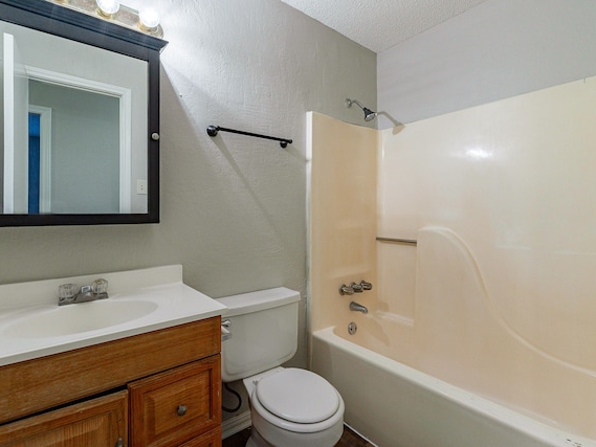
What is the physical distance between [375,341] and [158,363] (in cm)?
161

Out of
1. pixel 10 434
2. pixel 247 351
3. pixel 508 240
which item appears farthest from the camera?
pixel 508 240

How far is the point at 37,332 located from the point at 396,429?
5.06ft

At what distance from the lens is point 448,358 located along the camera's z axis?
1918 millimetres

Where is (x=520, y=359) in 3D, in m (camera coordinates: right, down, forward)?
(1.20, 0.74, 1.68)

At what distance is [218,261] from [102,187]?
0.61 meters

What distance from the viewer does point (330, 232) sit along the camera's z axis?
2.03 metres

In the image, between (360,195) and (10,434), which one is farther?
(360,195)

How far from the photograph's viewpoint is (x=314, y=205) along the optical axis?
1.93m

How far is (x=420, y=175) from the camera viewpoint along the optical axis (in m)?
2.12

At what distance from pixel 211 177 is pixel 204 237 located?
30 centimetres

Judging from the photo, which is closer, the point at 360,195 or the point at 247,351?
the point at 247,351

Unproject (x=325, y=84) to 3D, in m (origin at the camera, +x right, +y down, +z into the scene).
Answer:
(0.18, -0.92, 2.04)

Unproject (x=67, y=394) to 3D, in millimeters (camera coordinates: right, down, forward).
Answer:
(-611, 452, 815)

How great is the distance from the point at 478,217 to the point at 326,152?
3.27ft

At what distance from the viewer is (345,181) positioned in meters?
2.12

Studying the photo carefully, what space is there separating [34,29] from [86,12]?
0.64 feet

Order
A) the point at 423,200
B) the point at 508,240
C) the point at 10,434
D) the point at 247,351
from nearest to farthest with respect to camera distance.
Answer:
the point at 10,434 < the point at 247,351 < the point at 508,240 < the point at 423,200

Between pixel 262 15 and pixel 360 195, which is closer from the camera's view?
pixel 262 15

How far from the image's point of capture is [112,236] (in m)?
1.29

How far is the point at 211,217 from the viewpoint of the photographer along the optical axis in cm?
155

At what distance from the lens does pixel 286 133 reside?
184 cm

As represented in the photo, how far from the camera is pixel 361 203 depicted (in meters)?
2.24
